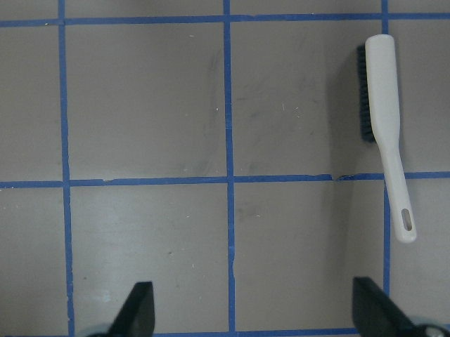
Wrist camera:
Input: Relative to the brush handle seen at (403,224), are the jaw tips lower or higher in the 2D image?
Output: Lower
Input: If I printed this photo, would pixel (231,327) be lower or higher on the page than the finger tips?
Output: Lower
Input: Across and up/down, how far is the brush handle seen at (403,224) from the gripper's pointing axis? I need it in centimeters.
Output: 21.1 centimeters to the right, 3.8 centimeters down
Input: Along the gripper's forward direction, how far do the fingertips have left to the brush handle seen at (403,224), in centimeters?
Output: Approx. 25.3 centimeters
